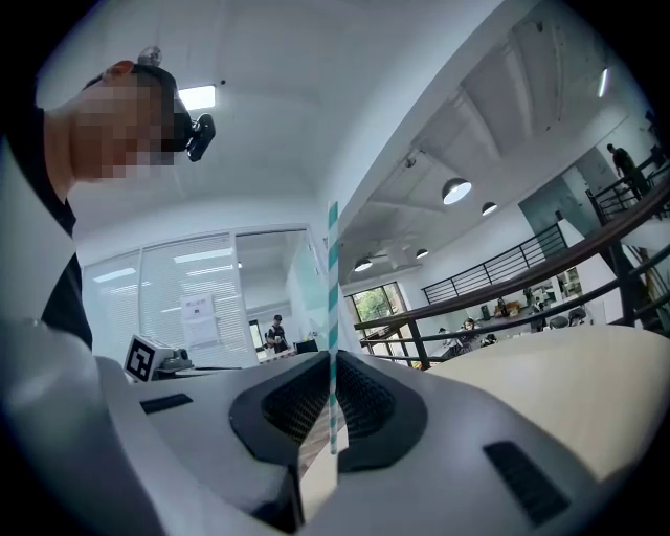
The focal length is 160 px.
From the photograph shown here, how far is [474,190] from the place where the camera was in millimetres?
3812

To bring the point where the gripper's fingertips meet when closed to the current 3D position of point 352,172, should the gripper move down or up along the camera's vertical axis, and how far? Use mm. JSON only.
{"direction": "up", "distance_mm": 933}

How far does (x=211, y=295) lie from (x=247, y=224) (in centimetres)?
84.5

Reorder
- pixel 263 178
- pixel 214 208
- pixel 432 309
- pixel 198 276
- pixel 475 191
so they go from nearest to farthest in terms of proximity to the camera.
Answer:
pixel 432 309 < pixel 198 276 < pixel 214 208 < pixel 263 178 < pixel 475 191

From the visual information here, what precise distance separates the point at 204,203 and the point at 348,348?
2316mm

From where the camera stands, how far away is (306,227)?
187.0cm

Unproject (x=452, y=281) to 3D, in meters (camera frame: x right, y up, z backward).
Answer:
(4.407, -0.504, -5.206)

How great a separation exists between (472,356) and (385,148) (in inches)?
53.06

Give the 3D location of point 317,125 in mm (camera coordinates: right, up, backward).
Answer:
(-236, 1786, -1570)

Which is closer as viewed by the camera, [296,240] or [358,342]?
[358,342]

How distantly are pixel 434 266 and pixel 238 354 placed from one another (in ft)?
21.844

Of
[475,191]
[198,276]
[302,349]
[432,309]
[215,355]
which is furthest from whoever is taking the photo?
[475,191]

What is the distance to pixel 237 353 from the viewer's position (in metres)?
1.122

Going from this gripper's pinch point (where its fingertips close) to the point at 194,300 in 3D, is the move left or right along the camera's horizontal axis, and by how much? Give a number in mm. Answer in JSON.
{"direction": "left", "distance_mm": 1264}

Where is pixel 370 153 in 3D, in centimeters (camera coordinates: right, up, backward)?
(26.7, 91.4, -108.6)

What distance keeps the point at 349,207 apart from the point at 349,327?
1.238m

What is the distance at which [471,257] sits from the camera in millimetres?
4457

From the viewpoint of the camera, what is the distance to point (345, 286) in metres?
4.784

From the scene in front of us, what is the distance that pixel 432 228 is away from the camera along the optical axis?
5.460 m

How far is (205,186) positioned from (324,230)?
1.653 m

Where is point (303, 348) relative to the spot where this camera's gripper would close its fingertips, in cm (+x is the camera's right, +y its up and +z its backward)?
(-52.1, -121.3, -220.0)

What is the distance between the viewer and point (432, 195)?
391.1cm

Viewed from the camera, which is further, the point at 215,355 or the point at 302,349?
the point at 302,349

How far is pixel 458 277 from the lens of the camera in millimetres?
5012

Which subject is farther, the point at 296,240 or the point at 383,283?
the point at 383,283

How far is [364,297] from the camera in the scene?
18.130ft

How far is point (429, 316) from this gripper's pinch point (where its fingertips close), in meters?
1.119
